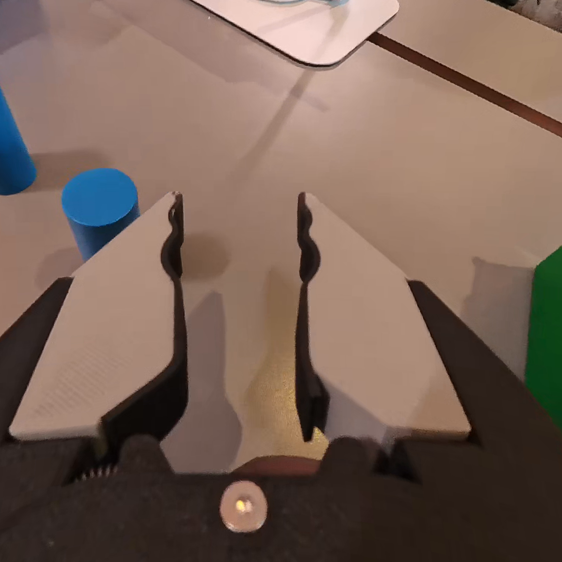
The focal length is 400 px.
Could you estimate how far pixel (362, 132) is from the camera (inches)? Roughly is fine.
11 in

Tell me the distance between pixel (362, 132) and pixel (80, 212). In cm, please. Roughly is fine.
22 cm

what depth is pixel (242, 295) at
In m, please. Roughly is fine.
0.21 m

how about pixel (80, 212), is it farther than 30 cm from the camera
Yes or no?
No

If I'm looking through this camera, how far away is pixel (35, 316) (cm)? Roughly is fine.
8 cm

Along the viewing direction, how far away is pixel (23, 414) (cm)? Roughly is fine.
6 cm

